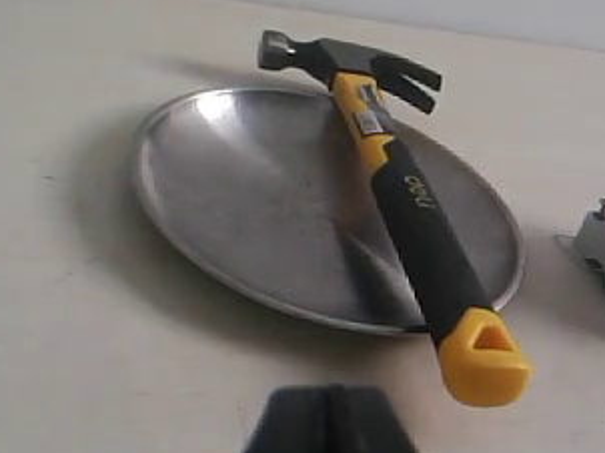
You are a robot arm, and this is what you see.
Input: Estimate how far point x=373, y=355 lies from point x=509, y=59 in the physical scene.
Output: 39.5 centimeters
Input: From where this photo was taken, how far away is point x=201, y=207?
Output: 47.5 centimeters
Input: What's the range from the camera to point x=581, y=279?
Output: 52.2 centimeters
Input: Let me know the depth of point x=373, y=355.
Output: 42.6 centimeters
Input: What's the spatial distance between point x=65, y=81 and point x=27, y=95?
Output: 2.8 centimeters
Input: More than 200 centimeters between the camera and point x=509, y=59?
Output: nope
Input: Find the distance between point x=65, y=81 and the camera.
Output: 54.6 centimeters
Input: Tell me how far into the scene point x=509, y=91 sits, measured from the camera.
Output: 70.2 centimeters
